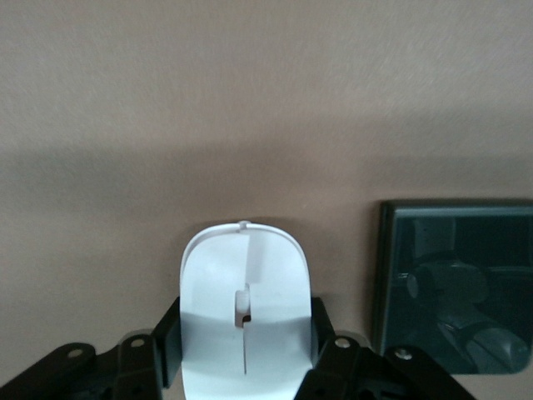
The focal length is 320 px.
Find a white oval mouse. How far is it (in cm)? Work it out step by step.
Pixel: (245, 287)
Endpoints: (180, 312), (310, 309)
Size in the image = √((310 - 180)² + (312 - 309)²) = 130 px
Actual size ≈ 5.5 cm
Depth = focal length × actual size / size in the image = 320 × 5.5 / 130 = 13.5 cm
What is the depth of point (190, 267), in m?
0.134
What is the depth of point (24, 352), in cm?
16.7
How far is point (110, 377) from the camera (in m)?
0.104
